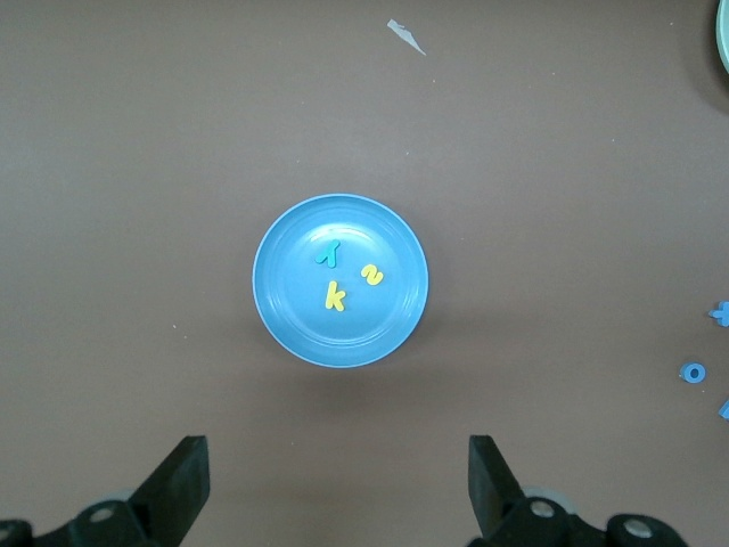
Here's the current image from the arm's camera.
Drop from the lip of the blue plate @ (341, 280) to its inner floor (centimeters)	1.8
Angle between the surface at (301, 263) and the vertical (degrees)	87
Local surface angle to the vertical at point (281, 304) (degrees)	65
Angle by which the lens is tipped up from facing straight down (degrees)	6
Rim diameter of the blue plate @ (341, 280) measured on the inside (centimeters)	18.6
